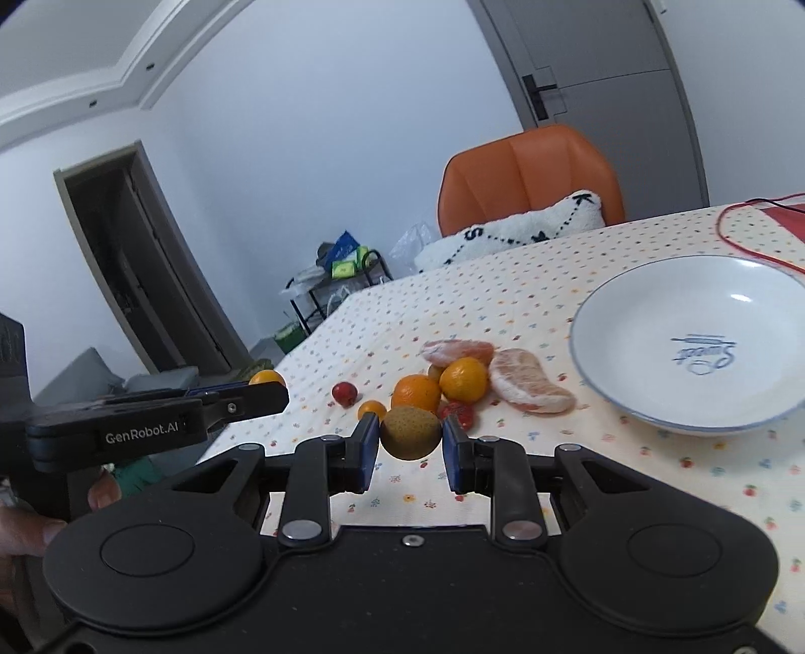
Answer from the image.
How wide does the small orange citrus @ x=462, y=382 measure? I need it in cm. approximately 3.6 centimetres
Camera-to-white bowl range? I need it in cm. approximately 22.8 centimetres
